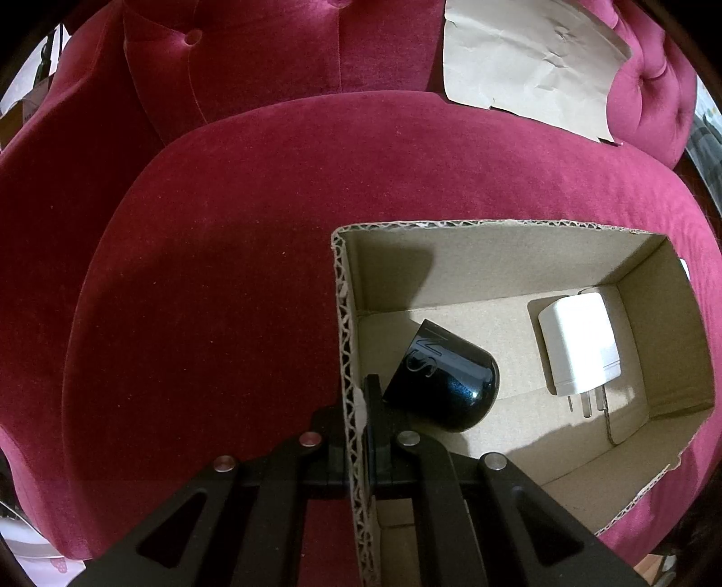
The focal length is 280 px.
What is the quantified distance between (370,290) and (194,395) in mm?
113

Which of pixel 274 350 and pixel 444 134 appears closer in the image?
pixel 274 350

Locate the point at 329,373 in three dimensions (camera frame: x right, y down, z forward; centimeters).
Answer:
(-1.6, 3.0, 13.4)

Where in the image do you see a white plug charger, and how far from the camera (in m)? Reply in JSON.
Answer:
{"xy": [580, 347], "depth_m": 0.109}

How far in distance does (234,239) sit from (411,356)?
0.14 m

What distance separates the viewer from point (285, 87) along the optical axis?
0.24m

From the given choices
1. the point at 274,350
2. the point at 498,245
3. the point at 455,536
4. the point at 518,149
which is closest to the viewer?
the point at 455,536

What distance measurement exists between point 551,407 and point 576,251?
8.3cm

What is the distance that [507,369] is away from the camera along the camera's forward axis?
0.13 meters

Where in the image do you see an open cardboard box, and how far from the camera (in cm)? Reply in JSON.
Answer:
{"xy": [497, 252], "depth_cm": 9.8}

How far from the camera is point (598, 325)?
0.367 feet

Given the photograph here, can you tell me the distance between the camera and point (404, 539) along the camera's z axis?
101 mm

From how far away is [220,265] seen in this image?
0.16m

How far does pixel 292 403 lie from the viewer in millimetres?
129

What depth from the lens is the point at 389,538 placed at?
0.10 m

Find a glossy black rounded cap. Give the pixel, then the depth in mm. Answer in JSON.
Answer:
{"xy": [444, 381], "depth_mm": 94}

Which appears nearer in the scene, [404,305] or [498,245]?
[498,245]

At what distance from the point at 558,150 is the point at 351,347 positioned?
0.31m

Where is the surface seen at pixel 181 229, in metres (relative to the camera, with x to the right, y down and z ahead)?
(-0.139, -0.064, 0.177)

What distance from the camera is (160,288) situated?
6.22 inches
